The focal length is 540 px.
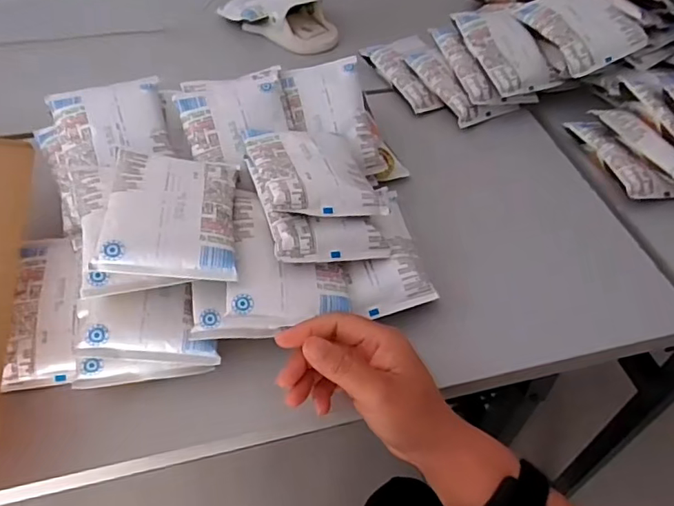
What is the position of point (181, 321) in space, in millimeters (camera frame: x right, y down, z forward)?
(-117, 51, 404)

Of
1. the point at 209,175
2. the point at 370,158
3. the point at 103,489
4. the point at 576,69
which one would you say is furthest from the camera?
the point at 103,489

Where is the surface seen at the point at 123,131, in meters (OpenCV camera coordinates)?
(-0.189, -0.108, 0.476)

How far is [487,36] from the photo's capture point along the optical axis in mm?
648

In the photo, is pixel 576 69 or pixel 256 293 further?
pixel 576 69

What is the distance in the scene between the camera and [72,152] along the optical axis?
0.465m

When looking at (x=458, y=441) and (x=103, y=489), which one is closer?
(x=458, y=441)

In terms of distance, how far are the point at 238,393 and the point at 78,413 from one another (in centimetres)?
12.5

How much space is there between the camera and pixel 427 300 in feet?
1.431

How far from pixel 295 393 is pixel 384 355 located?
0.067 metres

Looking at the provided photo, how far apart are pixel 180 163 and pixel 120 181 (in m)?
0.054

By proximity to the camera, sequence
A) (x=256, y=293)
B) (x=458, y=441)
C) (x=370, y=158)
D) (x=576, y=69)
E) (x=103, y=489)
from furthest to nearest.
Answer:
(x=103, y=489), (x=576, y=69), (x=370, y=158), (x=256, y=293), (x=458, y=441)

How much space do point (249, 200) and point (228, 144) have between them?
0.068m

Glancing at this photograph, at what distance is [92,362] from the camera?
1.297 ft

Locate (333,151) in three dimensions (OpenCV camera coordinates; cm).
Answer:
(-0.3, -8.8, 46.8)

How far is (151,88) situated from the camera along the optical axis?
50.5 cm

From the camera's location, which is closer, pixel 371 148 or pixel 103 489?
pixel 371 148

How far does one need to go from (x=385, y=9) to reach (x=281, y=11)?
0.344 meters

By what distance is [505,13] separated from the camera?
26.04 inches

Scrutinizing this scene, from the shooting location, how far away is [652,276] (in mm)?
508

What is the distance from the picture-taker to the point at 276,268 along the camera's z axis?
0.414 meters

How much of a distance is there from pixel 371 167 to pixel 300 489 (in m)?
0.724

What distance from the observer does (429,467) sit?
361 millimetres
